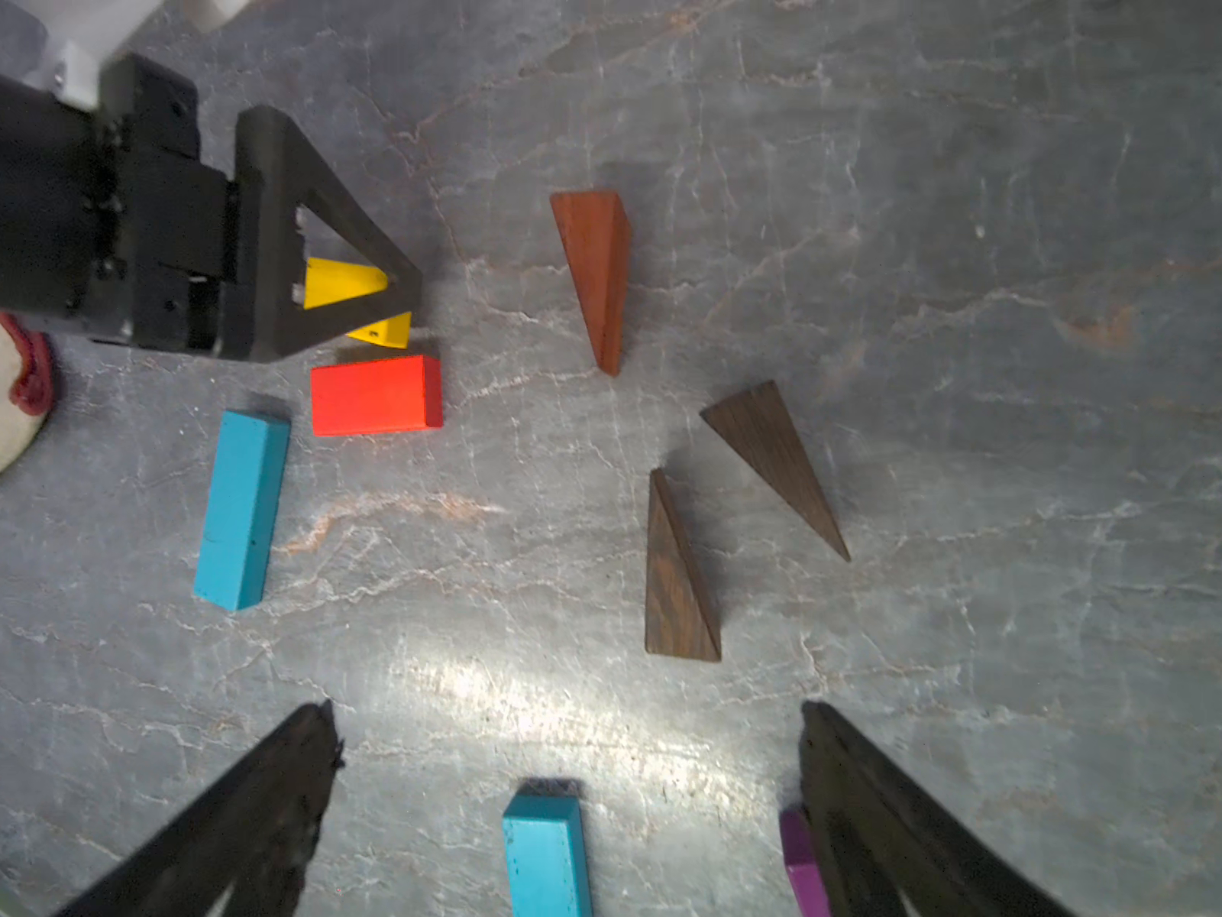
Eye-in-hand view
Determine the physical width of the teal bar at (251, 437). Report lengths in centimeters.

about 3.3 cm

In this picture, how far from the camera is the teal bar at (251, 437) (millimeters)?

about 250 mm

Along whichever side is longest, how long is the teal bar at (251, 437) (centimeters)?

about 9.1 cm

